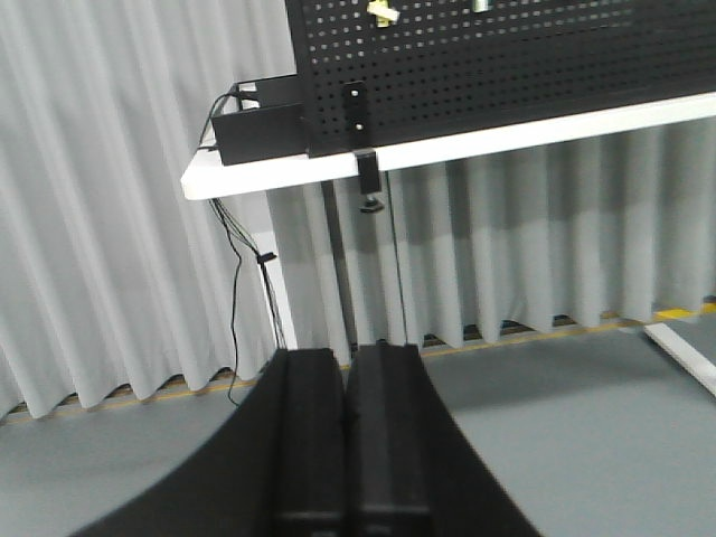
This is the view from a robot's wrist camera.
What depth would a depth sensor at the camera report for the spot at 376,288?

The depth is 1.64 m.

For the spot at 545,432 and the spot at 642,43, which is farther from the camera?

The spot at 545,432 is more distant.

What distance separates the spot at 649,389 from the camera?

Depth: 1.47 m.

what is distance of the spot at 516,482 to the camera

Roughly 1.25 m.

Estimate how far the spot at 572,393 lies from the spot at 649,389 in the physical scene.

approx 0.20 m

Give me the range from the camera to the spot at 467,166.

That's 1.51 m.

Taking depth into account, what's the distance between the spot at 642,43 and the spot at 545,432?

Approximately 0.97 m.

